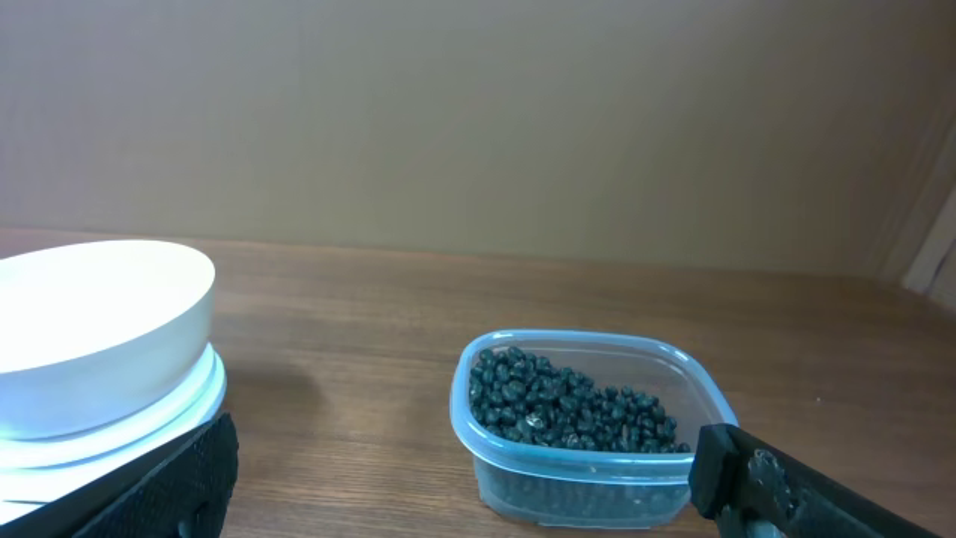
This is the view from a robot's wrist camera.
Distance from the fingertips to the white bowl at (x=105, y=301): 39.3 centimeters.
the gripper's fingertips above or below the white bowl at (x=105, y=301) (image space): Below.
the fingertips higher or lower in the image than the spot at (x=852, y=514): Higher.
